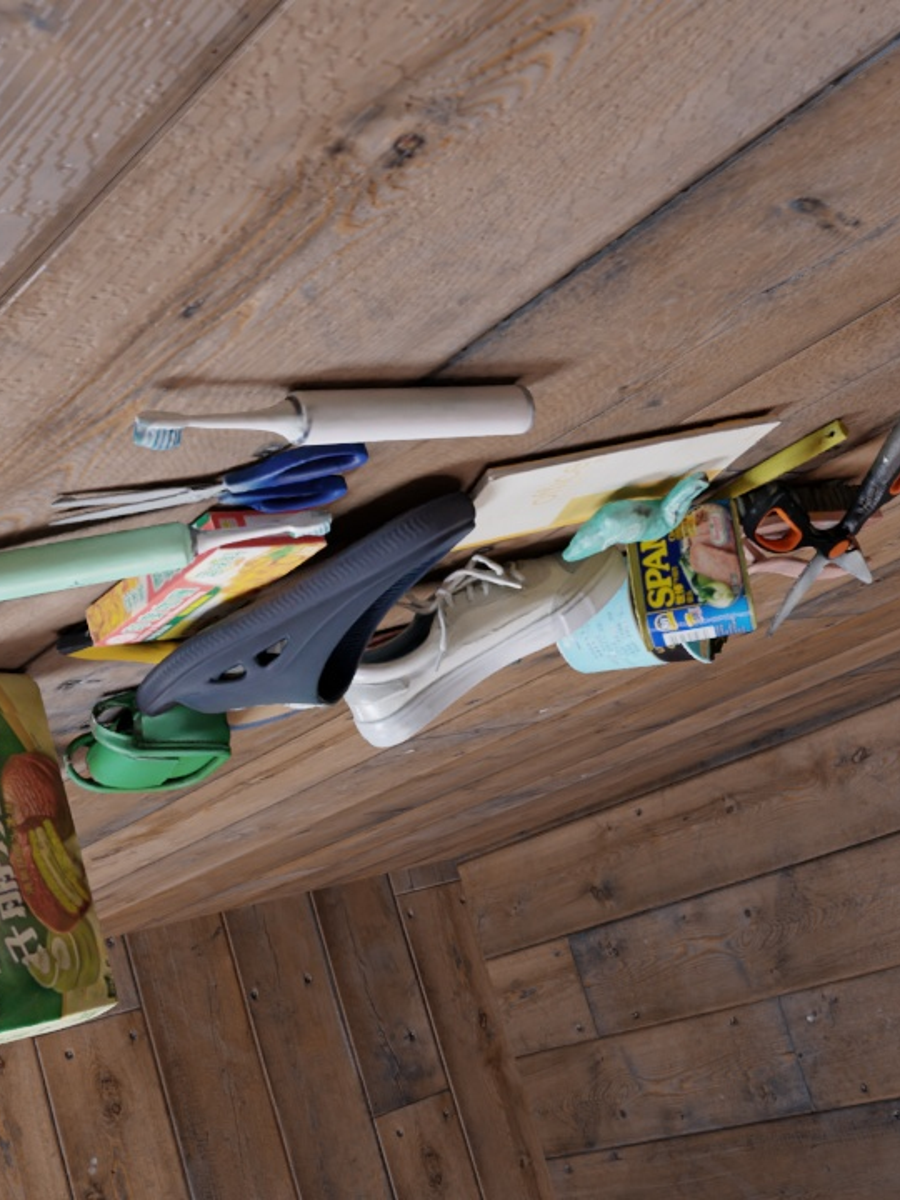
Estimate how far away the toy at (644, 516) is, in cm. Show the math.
Edge pixels: (563, 559), (706, 474)
Physical size parallel to the image plane ≈ 11.5 cm
Apparent size = √((706 − 563)² + (559 − 474)²) = 166 px
Focal length ≈ 1530 px
Distance from the camera = focal length × physical size / apparent size = 1530 × 11.5 / 166 = 106.0 cm
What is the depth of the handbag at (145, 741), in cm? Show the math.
Edge pixels: (62, 753), (230, 753)
Physical size parallel to the image plane ≈ 13.7 cm
Apparent size = 230 − 62 = 168 px
Distance from the camera = focal length × physical size / apparent size = 1530 × 13.7 / 168 = 124.8 cm
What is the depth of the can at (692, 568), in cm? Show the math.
Edge pixels: (696, 507), (728, 638)
Physical size parallel to the image plane ≈ 9.9 cm
Apparent size = √((728 − 696)² + (638 − 507)²) = 135 px
Distance from the camera = focal length × physical size / apparent size = 1530 × 9.9 / 135 = 112.2 cm
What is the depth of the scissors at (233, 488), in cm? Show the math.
Edge pixels: (53, 500), (362, 466)
Physical size parallel to the image plane ≈ 16.6 cm
Apparent size = √((362 − 53)² + (500 − 466)²) = 311 px
Distance from the camera = focal length × physical size / apparent size = 1530 × 16.6 / 311 = 81.7 cm
